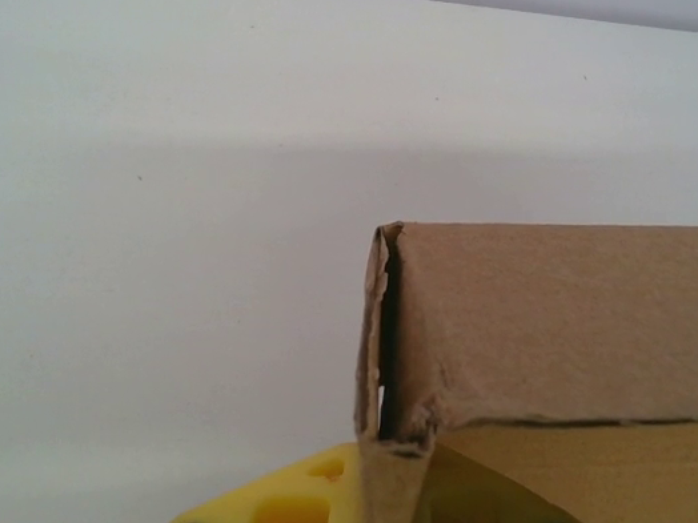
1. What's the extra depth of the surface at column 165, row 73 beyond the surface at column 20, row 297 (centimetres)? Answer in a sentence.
The extra depth of the surface at column 165, row 73 over the surface at column 20, row 297 is 7.6 cm.
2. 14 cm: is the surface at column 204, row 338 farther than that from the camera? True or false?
True
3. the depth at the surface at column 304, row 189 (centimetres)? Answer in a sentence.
In camera coordinates, the surface at column 304, row 189 has a depth of 28.7 cm.
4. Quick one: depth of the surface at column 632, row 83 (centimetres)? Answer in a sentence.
In this image, the depth of the surface at column 632, row 83 is roughly 39.2 cm.
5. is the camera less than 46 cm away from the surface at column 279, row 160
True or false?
True
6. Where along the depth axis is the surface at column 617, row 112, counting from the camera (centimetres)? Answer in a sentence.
The estimated depth of the surface at column 617, row 112 from the camera is 37.2 cm.
